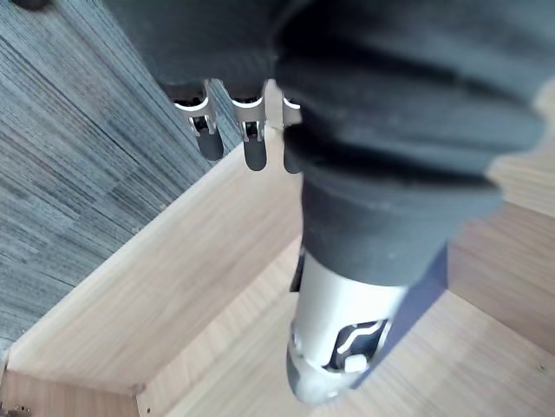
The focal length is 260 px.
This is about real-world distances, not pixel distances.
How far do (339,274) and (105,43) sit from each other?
610mm

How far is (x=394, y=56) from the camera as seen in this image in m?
0.07

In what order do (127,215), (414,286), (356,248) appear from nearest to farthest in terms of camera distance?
(356,248), (414,286), (127,215)

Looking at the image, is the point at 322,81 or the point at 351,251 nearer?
the point at 322,81

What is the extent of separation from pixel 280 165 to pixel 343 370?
0.62m

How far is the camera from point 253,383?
1.250 ft

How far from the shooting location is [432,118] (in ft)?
0.22

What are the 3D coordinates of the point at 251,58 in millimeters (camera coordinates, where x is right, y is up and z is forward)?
(-10, 47, 80)

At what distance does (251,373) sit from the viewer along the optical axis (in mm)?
367

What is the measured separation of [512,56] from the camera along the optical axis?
0.06m

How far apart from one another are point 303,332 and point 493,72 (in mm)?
128

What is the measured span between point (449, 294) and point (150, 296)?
723 millimetres

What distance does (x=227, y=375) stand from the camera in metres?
0.34

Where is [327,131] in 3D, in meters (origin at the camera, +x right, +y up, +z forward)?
(0.013, 0.026, 0.080)

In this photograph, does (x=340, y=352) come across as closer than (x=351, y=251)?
No

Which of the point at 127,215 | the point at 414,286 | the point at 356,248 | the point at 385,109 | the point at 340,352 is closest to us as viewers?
the point at 385,109

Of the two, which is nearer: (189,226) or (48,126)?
(48,126)

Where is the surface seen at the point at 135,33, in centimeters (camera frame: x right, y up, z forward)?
(-4.0, 4.8, 7.0)

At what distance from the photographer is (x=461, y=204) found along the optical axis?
3.30 inches

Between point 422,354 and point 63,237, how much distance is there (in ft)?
2.63

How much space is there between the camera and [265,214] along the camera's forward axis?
764 mm

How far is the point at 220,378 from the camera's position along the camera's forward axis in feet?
1.13

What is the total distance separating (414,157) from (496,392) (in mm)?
612
